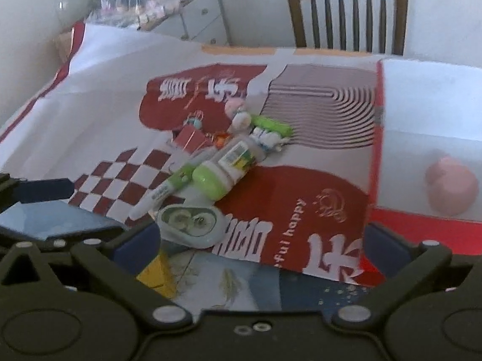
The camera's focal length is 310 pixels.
Should the camera swing right or left to carry the plastic bag @ (135, 0) away from the centre of the view?
right
Which side edge, right or left, could the plastic bag @ (135, 0) reach with the shorter sideways trip?
left
